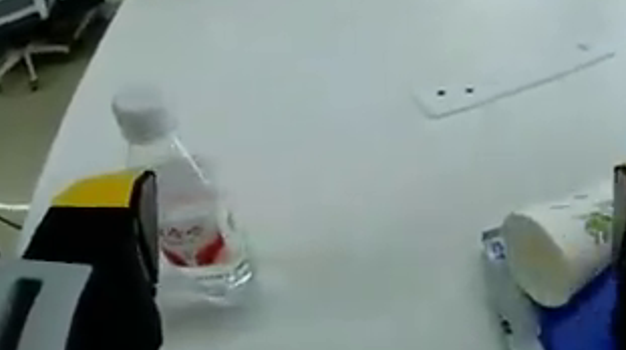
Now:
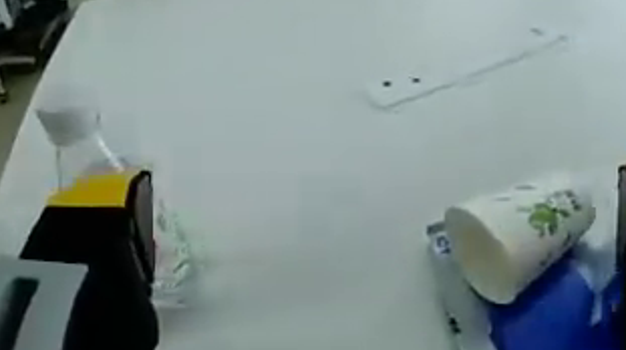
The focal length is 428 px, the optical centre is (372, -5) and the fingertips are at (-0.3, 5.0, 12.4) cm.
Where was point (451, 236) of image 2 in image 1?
[507, 242]
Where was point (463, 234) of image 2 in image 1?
[522, 240]
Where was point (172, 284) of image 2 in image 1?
[233, 281]
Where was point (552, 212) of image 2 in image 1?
[605, 220]
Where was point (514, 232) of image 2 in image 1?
[572, 238]
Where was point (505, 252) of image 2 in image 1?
[564, 257]
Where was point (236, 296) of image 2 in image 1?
[288, 296]
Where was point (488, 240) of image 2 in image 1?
[548, 246]
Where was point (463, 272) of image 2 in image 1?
[517, 277]
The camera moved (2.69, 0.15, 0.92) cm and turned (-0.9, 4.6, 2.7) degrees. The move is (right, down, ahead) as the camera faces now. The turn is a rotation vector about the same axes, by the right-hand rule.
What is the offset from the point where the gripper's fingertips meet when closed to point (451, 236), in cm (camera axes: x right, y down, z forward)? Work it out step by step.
In image 1: (507, 242)
Lens distortion: too large to triangulate
Depth by eye ≈ 24.1 cm
Right of the camera ≈ 5.1 cm
Down from the camera ≈ 15.5 cm
Offset = (right, down, depth) − fingertips = (5.1, 15.5, 24.1) − (-0.3, 5.0, 12.4) = (5.4, 10.5, 11.7) cm
Between the fingers? no
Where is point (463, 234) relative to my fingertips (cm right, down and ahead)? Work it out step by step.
In image 1: (522, 240)
Lens distortion: too large to triangulate
Depth by eye ≈ 22.8 cm
Right of the camera ≈ 5.6 cm
Down from the camera ≈ 14.6 cm
Offset = (right, down, depth) − fingertips = (5.6, 14.6, 22.8) − (-0.3, 5.0, 12.4) = (5.9, 9.6, 10.4) cm
Between the fingers? no
